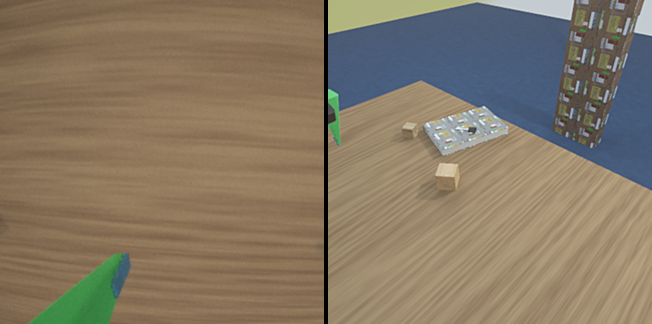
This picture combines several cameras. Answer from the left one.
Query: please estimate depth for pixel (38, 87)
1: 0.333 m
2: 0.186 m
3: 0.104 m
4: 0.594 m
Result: 2
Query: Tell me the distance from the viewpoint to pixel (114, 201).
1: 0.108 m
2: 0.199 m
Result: 2
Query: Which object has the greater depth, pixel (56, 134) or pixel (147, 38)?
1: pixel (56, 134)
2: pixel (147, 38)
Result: 1
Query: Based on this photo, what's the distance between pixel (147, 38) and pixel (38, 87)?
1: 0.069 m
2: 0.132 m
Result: 1
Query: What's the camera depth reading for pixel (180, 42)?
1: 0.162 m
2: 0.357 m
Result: 1
